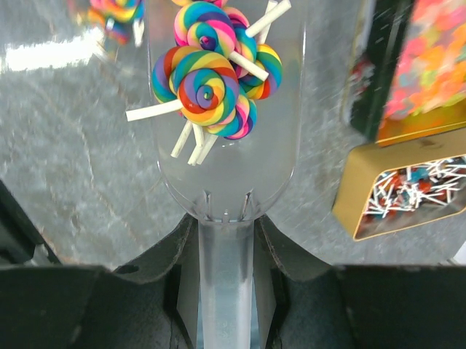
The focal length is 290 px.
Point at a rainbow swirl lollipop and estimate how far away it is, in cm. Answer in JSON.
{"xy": [202, 25], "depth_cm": 9.7}
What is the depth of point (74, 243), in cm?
29.9
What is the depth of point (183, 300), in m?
0.077
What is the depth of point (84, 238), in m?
0.298
